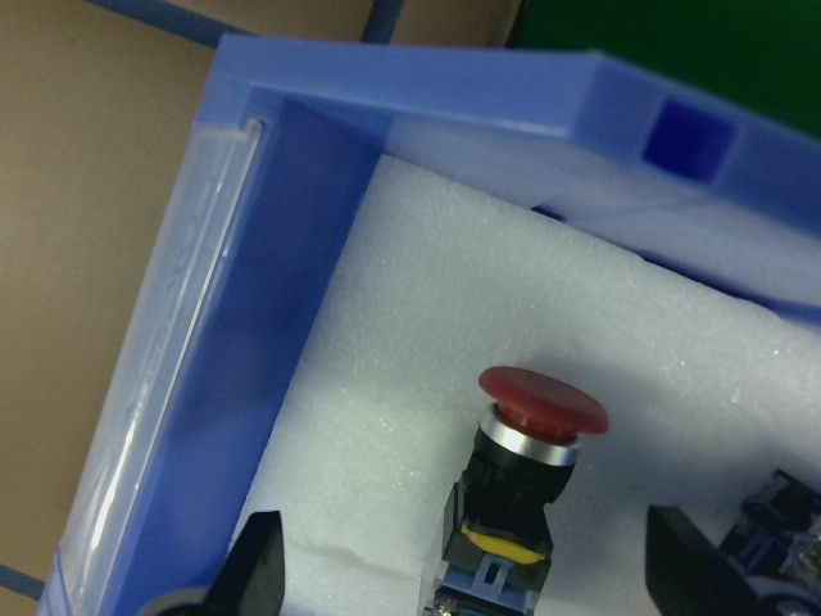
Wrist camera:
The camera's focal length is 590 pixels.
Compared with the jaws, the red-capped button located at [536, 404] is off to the right.
